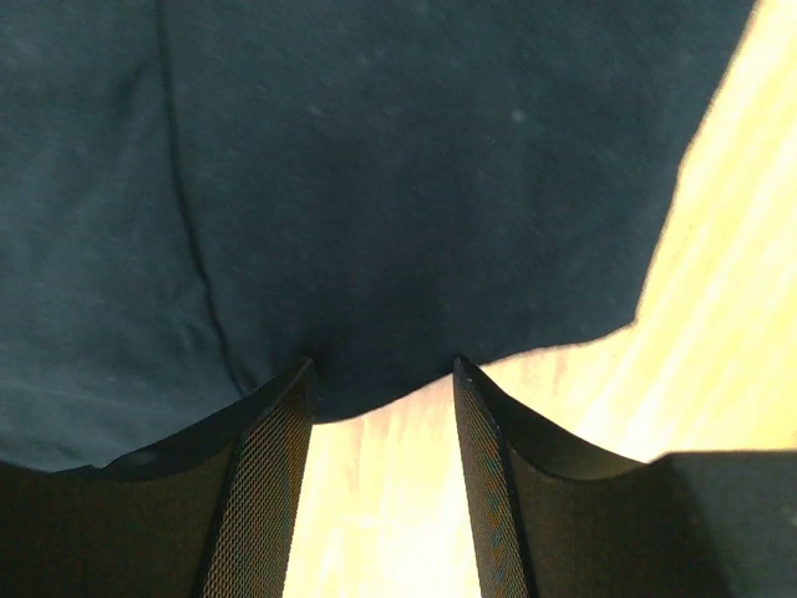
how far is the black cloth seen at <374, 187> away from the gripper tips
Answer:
0.054 m.
